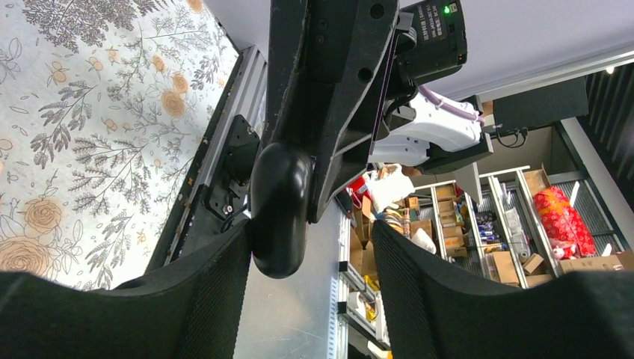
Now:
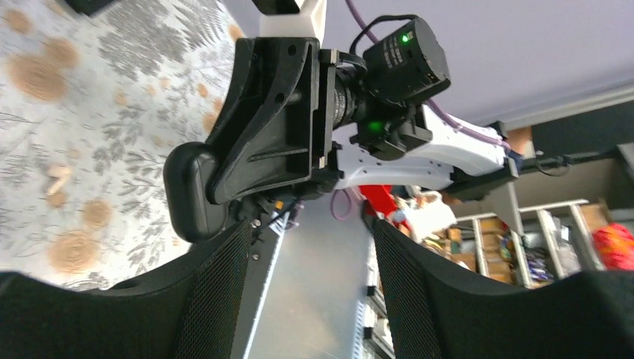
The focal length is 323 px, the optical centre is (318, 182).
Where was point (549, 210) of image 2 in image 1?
[497, 176]
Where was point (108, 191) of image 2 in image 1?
[54, 186]
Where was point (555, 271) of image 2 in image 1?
[502, 232]
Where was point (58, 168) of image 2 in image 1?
out of view
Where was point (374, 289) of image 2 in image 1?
[346, 264]
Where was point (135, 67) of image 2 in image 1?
[74, 35]
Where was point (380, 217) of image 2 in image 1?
[350, 192]
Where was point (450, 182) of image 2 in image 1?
[426, 158]
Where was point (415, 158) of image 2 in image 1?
[395, 136]
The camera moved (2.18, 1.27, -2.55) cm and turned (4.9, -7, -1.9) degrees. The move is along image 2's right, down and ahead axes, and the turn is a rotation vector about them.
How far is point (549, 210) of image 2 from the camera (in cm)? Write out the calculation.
Same point in image 1: (497, 176)
Lens distortion: small
Corrected for the turn = (497, 176) rotated by (-4.9, 7, 1.9) degrees = (553, 211)
Shift in x = 553 - 549 = 4 px, too small to triangulate
Depth: about 376.6 cm
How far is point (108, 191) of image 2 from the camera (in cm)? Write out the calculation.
Same point in image 1: (54, 186)
Lens distortion: small
Corrected for the turn = (54, 186) rotated by (-4.9, 7, 1.9) degrees = (113, 205)
Shift in y = 205 - 191 = 14 px
Pixels from centre = 205 - 182 = 23 px
Depth = (focal length * move down - pixels from centre * move ahead) / shift = (323 * 1.27 - 23 * (-2.55)) / 14 = (410.21 - (-58.65)) / 14 = 468.86 / 14 = 33.5 cm
